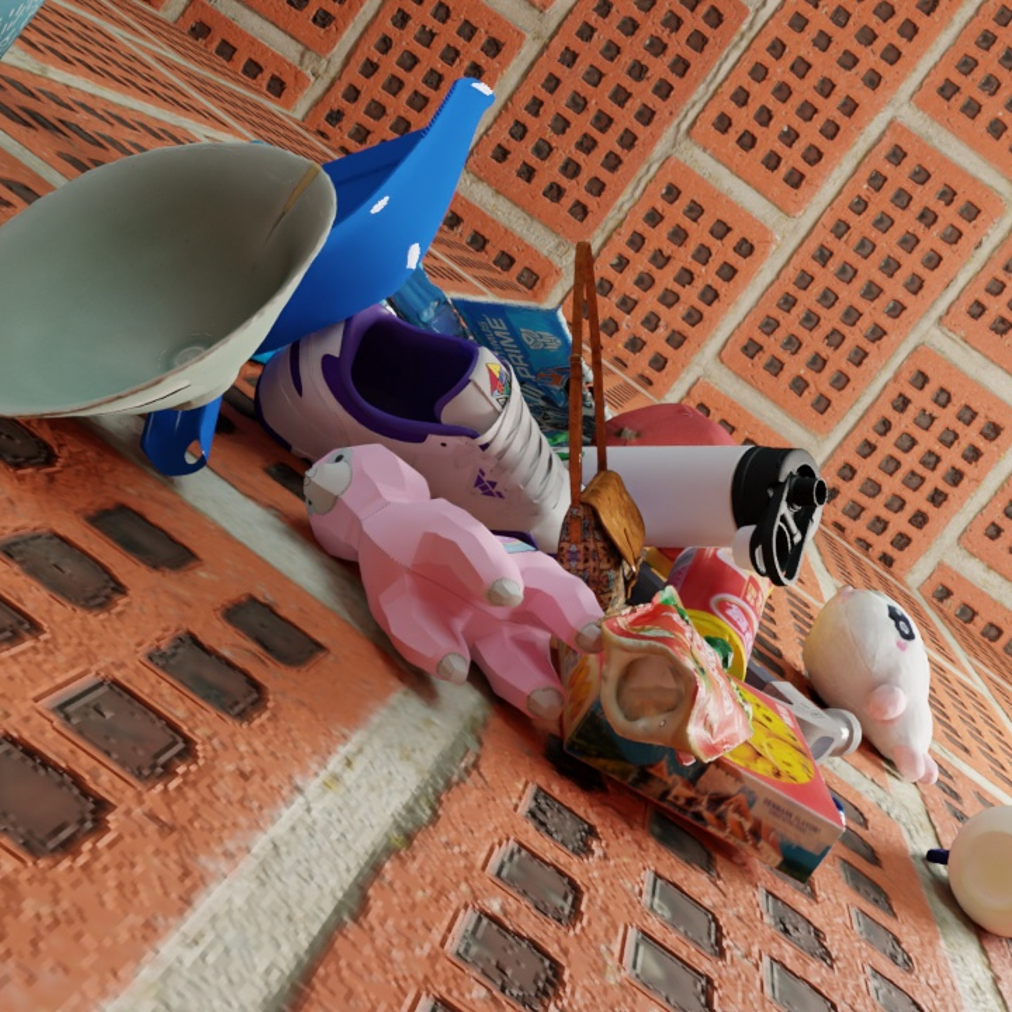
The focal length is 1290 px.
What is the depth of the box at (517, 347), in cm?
100.2
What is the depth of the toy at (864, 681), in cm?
109.0
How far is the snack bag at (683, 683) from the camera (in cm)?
62.2
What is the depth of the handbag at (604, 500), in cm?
67.5
